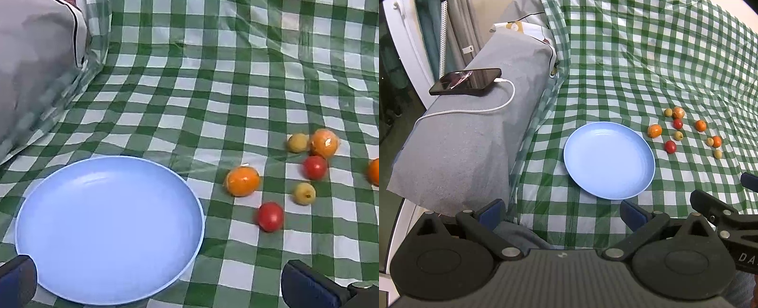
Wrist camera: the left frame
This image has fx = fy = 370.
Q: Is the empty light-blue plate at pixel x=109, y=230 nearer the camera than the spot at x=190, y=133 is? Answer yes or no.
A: yes
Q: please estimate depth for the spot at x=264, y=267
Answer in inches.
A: I'd estimate 14.3 in.
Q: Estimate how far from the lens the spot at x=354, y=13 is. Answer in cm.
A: Looks like 60.6 cm.
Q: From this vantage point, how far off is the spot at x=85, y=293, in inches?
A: Maybe 12.8 in.
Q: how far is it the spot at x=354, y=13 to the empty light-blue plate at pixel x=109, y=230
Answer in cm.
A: 55.9 cm or so.
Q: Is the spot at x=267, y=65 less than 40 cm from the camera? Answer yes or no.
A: no
